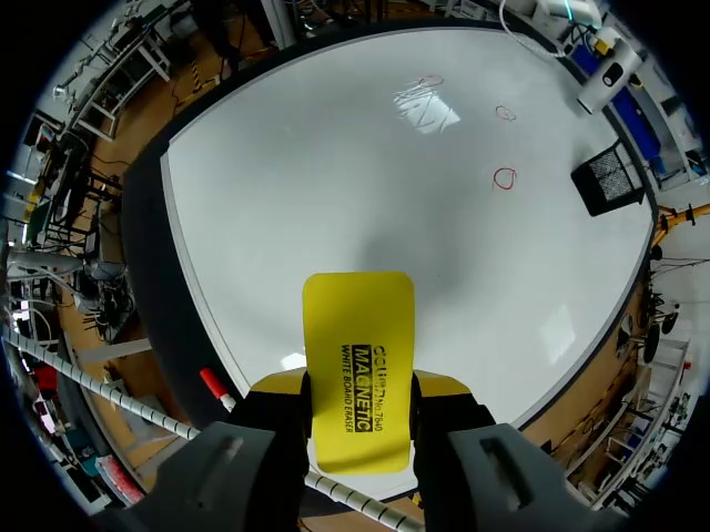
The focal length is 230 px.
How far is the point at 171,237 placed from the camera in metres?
0.218

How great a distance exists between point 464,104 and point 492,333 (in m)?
0.272

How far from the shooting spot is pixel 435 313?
203mm

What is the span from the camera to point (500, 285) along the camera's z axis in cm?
20.3

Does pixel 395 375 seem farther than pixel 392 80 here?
No

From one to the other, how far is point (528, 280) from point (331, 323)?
8.68 inches

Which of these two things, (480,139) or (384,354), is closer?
(384,354)

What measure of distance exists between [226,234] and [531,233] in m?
0.329

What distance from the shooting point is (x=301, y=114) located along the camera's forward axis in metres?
0.222

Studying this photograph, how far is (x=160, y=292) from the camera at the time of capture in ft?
0.708

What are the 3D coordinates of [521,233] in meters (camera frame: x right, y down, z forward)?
(0.173, -0.041, 0.206)

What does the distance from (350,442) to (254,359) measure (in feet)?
0.509

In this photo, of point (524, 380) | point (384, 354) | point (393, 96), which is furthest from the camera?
point (393, 96)

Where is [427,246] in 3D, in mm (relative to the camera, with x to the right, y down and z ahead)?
(61, -23, 207)

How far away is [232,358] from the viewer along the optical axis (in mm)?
205

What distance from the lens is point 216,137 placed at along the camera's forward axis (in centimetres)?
22.5

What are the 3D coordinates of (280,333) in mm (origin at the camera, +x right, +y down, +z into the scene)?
(-76, 58, 206)

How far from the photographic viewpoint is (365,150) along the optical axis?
0.708 feet

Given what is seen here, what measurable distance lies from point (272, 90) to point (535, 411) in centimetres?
53.8

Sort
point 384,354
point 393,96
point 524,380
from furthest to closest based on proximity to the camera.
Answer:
1. point 393,96
2. point 524,380
3. point 384,354

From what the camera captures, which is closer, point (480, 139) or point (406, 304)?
point (406, 304)

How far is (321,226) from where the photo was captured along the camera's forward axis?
21.1cm

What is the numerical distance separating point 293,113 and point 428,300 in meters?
0.256
